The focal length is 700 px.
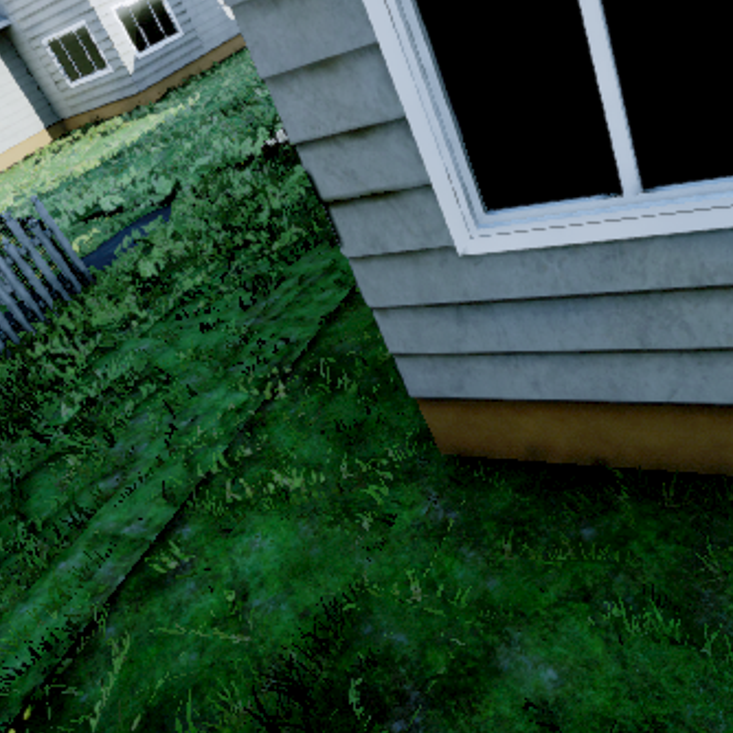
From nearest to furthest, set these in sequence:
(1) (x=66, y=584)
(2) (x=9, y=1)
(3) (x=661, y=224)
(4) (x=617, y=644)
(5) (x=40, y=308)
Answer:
(3) (x=661, y=224) < (4) (x=617, y=644) < (1) (x=66, y=584) < (5) (x=40, y=308) < (2) (x=9, y=1)

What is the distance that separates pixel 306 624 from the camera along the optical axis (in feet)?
9.96

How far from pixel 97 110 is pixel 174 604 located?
64.6 feet

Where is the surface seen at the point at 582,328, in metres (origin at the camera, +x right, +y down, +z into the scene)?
(0.78, -0.14, 2.51)

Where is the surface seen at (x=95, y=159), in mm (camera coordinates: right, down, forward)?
(-5749, -4443, 14736)

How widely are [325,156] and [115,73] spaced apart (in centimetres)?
1879

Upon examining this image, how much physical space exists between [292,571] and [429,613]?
74cm

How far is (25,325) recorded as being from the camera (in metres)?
7.58

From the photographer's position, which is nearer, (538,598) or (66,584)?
(538,598)

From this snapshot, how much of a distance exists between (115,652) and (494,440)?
200 centimetres

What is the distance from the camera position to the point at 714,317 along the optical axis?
225cm

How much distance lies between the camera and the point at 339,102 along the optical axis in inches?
91.7

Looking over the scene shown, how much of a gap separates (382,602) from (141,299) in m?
4.91

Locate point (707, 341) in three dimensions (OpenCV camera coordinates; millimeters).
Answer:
(1135, -90, 2310)

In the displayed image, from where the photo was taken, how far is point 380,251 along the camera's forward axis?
269 cm

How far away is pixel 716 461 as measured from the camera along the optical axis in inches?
105

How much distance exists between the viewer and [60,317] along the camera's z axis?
24.4ft

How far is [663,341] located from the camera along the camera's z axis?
239 centimetres

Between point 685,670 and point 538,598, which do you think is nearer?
point 685,670

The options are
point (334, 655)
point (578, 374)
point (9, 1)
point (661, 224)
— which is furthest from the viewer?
point (9, 1)

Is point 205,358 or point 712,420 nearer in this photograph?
point 712,420

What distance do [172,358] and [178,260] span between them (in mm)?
2419

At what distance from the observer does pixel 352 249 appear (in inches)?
108
